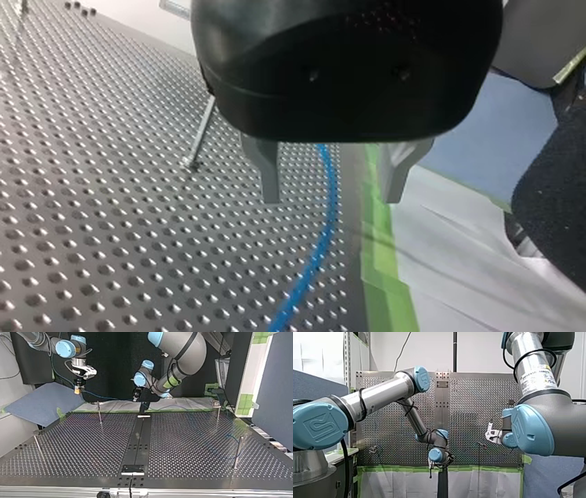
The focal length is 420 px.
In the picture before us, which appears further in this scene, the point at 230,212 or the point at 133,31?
the point at 133,31

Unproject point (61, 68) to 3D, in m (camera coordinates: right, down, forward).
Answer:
(-0.278, -0.130, 0.497)

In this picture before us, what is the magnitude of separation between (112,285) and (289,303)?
0.124m

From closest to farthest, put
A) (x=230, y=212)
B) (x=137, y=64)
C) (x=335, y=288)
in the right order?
(x=335, y=288) → (x=230, y=212) → (x=137, y=64)

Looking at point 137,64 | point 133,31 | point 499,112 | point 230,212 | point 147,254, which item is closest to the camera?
point 147,254

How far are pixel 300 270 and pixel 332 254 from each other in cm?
5.5

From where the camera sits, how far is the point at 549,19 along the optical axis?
116.0cm

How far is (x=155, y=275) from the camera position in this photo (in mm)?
286

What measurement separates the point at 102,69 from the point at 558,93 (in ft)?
3.683

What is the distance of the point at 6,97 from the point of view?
393 mm

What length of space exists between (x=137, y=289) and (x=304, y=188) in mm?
259

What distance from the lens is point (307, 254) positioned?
0.381m

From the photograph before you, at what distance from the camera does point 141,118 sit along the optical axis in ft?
1.559

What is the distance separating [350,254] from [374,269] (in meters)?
0.027

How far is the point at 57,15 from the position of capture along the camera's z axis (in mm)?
652

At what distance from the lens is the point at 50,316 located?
0.750 ft

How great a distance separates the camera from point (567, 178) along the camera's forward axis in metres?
0.704

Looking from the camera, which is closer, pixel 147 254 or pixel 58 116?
pixel 147 254

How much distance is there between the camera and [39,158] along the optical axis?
33.8 centimetres

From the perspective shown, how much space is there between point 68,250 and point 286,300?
15.4cm

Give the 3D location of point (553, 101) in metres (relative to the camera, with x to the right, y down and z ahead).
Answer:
(0.691, -0.209, 1.139)

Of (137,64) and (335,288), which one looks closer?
(335,288)

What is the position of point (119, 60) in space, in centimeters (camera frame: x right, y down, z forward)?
(-25.3, -16.9, 60.0)
